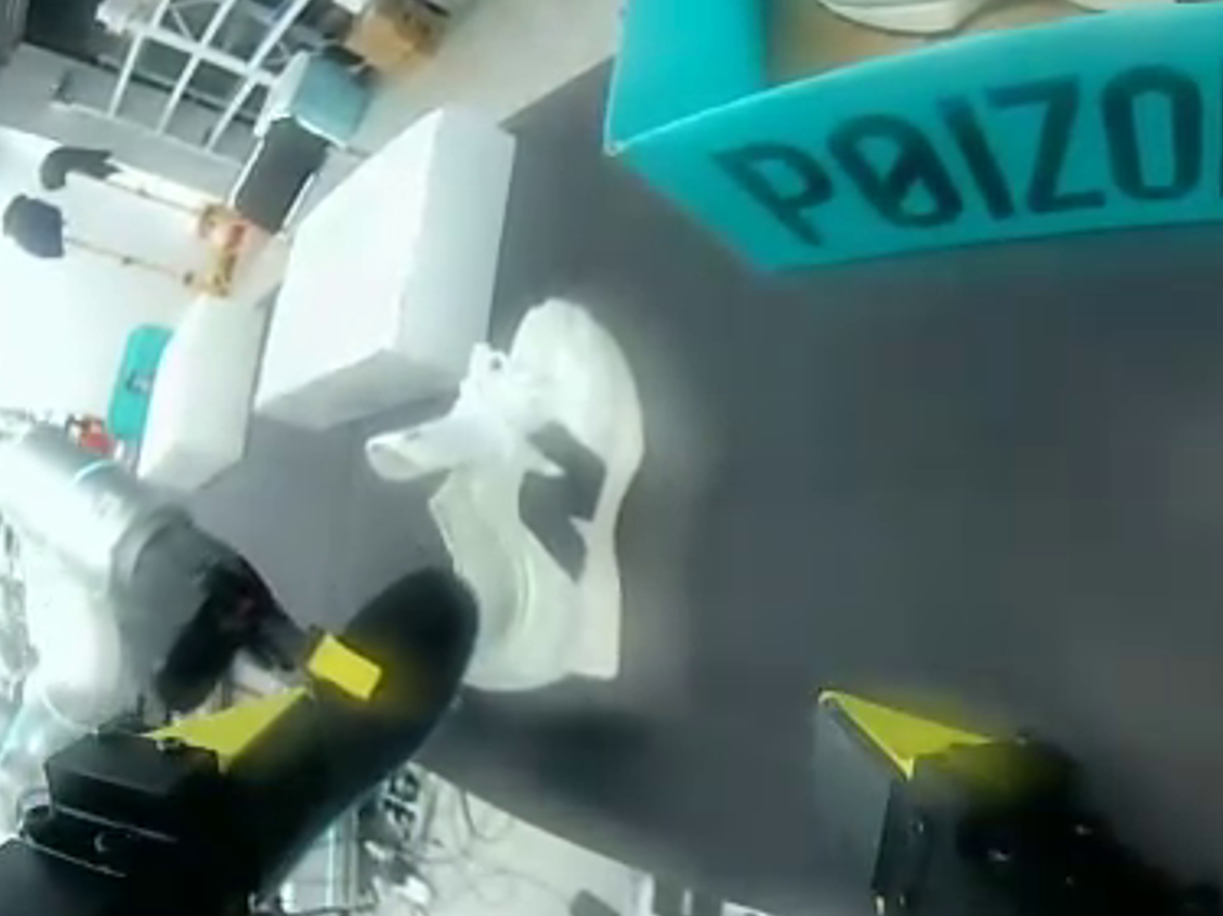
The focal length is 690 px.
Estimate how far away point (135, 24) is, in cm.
277.3
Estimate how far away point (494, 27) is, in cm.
252.8
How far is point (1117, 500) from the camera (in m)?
0.260
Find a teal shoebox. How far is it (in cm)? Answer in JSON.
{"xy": [999, 112], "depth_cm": 22.7}
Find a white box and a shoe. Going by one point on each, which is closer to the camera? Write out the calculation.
White box: at (389, 268), depth ~ 62.4 cm
Shoe: at (543, 415), depth ~ 46.9 cm
Comparison: 46.9 < 62.4
Answer: shoe
